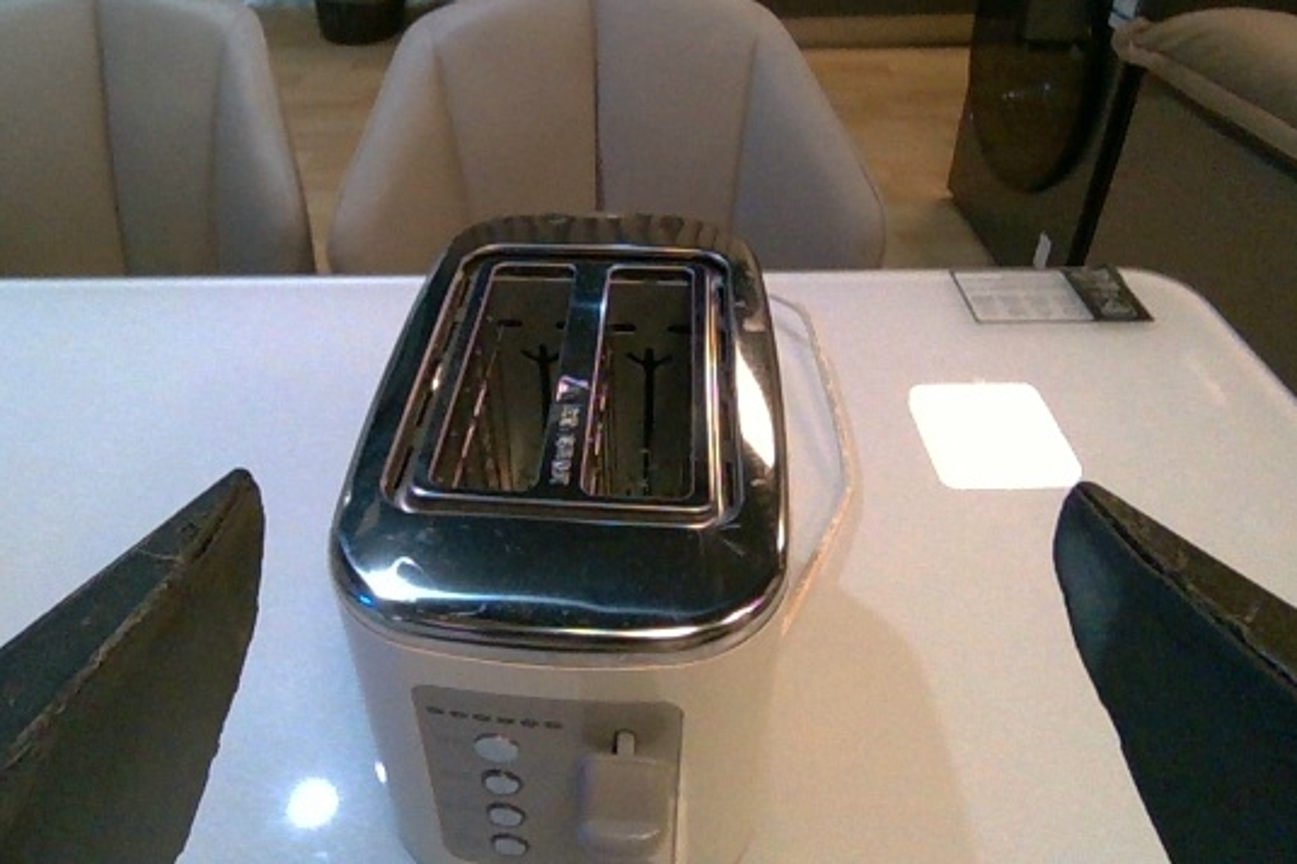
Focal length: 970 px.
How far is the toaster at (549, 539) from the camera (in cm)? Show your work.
Actual size ≈ 14.4 cm
Endpoints: (332, 539), (787, 539)
Size in the image = 787 - 332 = 455 px
Depth = focal length · actual size / size in the image = 970 · 14.4 / 455 = 30.7 cm
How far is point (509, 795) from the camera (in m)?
0.319
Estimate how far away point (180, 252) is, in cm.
98.1
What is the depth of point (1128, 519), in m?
0.091
